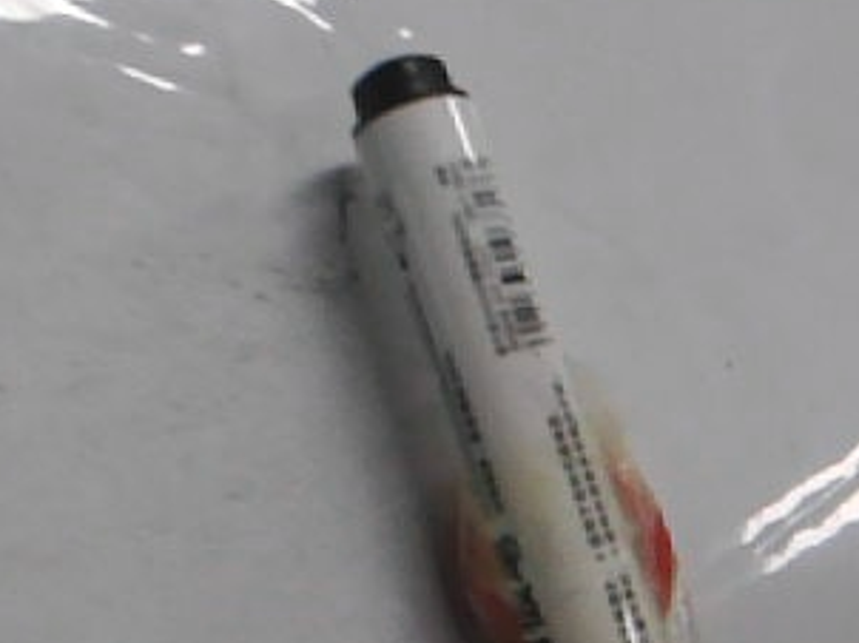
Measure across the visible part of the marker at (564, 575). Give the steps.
Physical span ≈ 1.7 cm
Edge pixels: (511, 597), (635, 548)
Span in the image = √((635 - 511)² + (597 - 548)²) = 133 px
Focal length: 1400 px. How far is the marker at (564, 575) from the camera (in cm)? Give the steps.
Distance = focal length · physical span / span in the image = 1400 · 1.7 / 133 = 17.9 cm
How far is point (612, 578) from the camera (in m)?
0.17
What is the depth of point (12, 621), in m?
0.16
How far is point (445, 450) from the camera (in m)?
0.19
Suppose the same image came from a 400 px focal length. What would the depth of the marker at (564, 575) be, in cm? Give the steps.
Distance = focal length · physical span / span in the image = 400 · 1.7 / 133 = 5.1 cm
